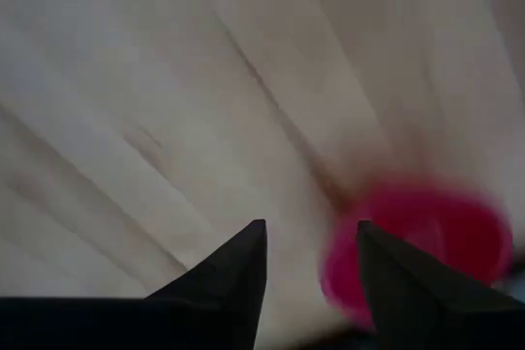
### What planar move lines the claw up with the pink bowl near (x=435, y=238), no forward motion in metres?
right: 0.091 m, then down: 0.055 m

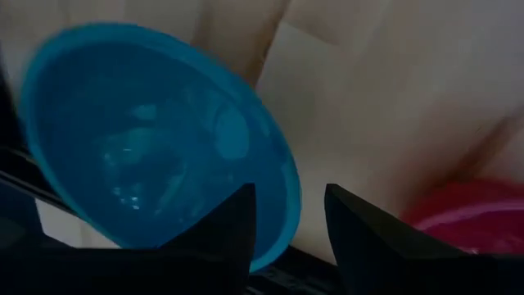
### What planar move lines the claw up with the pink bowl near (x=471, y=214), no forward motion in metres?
right: 0.084 m, then down: 0.014 m

